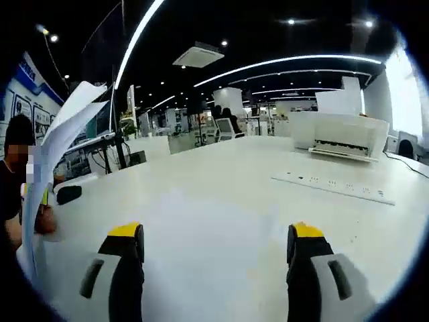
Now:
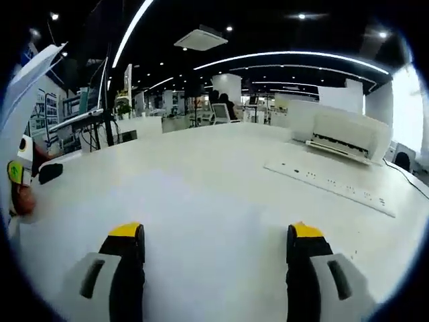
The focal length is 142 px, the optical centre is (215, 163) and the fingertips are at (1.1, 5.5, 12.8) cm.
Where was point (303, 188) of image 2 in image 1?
[308, 193]
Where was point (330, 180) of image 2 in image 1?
[332, 181]
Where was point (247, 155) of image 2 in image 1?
[255, 169]
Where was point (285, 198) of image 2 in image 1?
[292, 202]
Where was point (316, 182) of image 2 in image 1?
[319, 185]
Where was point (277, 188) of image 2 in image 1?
[284, 195]
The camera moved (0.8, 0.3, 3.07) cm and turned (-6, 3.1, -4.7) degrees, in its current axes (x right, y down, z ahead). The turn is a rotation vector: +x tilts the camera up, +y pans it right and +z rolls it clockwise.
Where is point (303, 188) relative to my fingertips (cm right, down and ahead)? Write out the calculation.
In image 1: (308, 193)
Lens distortion: too large to triangulate
Estimated depth: about 17.5 cm
Right of the camera: about 12.9 cm
Down from the camera: about 3.8 cm
From the fingertips = (right, down, depth) - fingertips = (12.9, 3.8, 17.5) - (1.1, 5.5, 12.8) = (11.8, -1.7, 4.7) cm
Between the fingers? no
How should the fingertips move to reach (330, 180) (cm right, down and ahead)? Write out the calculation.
In image 1: (332, 181)
Lens distortion: too large to triangulate
Estimated depth: about 19.1 cm
Right of the camera: about 20.9 cm
Down from the camera: about 3.1 cm
From the fingertips = (right, down, depth) - fingertips = (20.9, 3.1, 19.1) - (1.1, 5.5, 12.8) = (19.8, -2.4, 6.3) cm
Between the fingers? no
